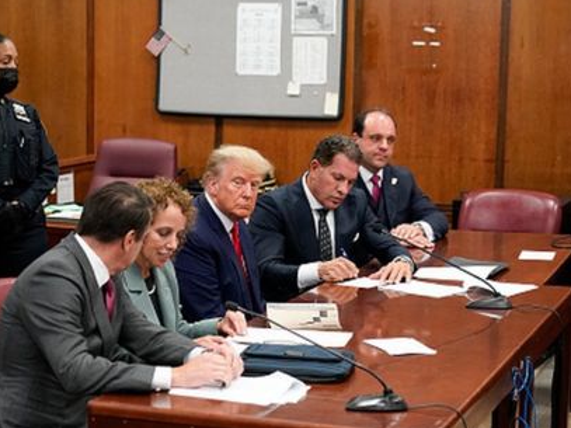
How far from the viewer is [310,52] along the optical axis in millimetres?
8213

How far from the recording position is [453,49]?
26.1 ft

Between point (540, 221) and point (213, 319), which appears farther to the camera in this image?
point (540, 221)

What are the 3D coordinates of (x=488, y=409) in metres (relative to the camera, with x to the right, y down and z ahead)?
(0.53, 0.51, 3.62)

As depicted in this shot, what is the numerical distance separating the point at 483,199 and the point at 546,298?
83.7 inches

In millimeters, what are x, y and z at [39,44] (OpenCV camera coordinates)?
(-1593, -1103, 8874)

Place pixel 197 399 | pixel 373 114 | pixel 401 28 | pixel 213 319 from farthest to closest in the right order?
1. pixel 401 28
2. pixel 373 114
3. pixel 213 319
4. pixel 197 399

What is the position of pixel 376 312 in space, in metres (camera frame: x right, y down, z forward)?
(0.30, 0.32, 4.51)

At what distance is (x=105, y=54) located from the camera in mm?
8746

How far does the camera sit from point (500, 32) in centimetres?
786

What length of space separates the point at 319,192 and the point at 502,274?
78cm

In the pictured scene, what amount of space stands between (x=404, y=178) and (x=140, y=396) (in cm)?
341

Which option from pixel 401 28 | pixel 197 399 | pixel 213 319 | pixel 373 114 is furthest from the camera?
pixel 401 28

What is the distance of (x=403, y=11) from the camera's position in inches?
316

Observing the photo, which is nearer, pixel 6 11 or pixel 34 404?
pixel 34 404

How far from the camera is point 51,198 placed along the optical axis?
25.7 ft

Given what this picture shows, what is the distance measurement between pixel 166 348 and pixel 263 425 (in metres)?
0.65

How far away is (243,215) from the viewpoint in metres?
4.61

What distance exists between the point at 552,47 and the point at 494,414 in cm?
390

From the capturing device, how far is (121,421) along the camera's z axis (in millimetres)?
3194

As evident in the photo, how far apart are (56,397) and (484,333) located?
1425mm

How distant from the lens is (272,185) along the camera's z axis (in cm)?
811

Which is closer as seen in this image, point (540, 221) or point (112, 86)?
point (540, 221)
